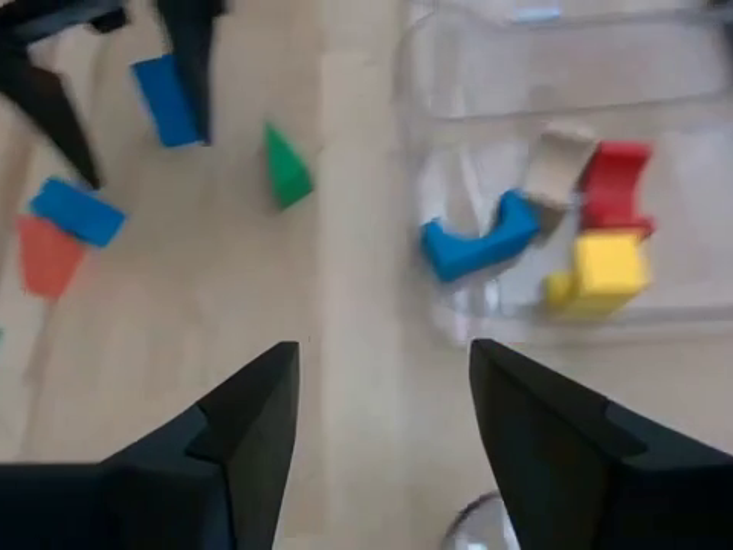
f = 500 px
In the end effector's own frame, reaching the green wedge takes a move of 0.044 meters to the left, 0.008 meters up and 0.237 meters forward.
